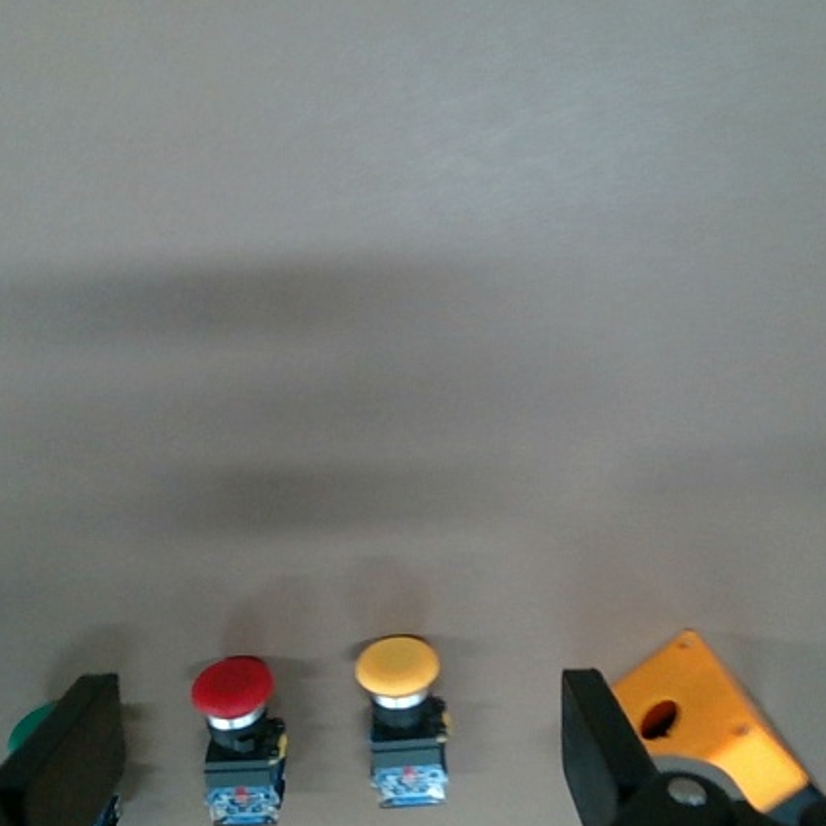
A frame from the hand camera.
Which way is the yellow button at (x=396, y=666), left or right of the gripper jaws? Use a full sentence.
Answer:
The side of the gripper that the yellow button at (x=396, y=666) is on is the right.
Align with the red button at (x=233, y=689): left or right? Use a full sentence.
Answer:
Relative to my fingers, the red button at (x=233, y=689) is on my left.
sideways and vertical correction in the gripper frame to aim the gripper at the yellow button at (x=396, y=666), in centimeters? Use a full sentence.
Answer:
Move the gripper 1.5 cm to the right and 7.9 cm down.
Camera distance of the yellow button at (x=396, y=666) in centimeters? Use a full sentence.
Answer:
The yellow button at (x=396, y=666) appears at a camera distance of 34.9 cm.
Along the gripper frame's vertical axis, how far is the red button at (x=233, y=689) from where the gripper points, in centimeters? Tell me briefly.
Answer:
Move 9.2 cm down.
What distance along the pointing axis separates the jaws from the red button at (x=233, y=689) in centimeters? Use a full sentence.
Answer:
In the gripper's forward direction, the gap from the tips to the red button at (x=233, y=689) measures 17.9 cm.
